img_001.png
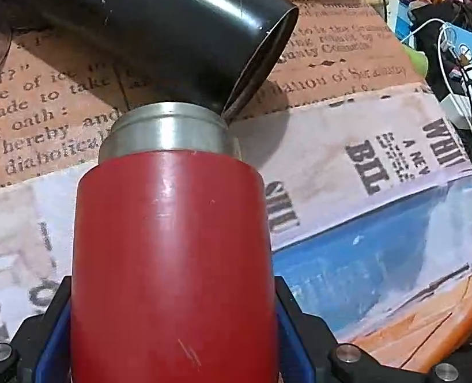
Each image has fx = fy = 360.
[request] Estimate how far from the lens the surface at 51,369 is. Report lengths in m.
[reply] 0.070 m
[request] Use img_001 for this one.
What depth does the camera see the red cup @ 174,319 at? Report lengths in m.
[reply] 0.075 m
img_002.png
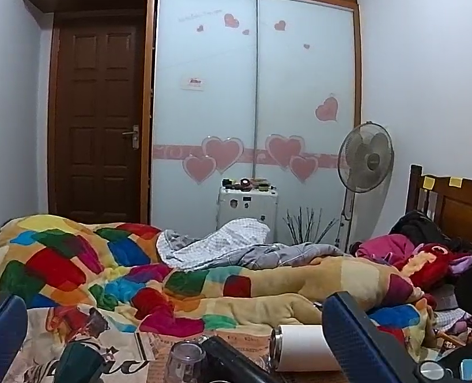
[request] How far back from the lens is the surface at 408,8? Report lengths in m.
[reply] 1.789 m
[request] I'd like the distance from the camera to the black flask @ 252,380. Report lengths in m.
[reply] 0.469 m
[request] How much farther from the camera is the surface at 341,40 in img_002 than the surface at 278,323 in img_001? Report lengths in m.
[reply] 2.343 m
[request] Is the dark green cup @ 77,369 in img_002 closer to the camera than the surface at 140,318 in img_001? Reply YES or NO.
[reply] NO
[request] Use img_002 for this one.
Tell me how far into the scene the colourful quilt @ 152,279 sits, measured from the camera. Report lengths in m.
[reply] 1.039 m
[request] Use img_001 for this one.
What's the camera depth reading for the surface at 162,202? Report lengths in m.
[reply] 0.083 m
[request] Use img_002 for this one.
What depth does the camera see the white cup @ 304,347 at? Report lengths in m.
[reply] 0.539 m
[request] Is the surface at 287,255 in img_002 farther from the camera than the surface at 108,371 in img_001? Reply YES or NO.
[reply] YES
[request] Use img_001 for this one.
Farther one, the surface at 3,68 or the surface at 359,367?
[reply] the surface at 3,68
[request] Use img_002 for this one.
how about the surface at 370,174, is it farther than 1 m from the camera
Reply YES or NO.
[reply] YES
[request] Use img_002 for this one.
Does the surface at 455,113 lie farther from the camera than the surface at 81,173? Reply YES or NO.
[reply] NO
